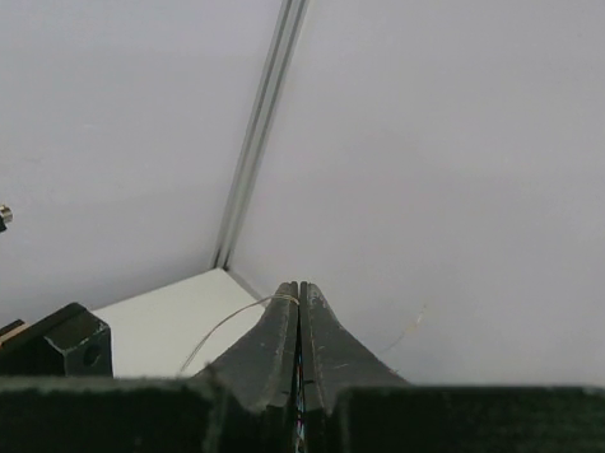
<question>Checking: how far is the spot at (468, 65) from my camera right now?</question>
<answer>The spot at (468, 65) sits 68.2 cm from the camera.</answer>
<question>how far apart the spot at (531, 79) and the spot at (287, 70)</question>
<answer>The direct distance between the spot at (531, 79) and the spot at (287, 70) works out to 41.9 cm.</answer>
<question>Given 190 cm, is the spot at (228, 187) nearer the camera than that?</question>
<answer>yes</answer>
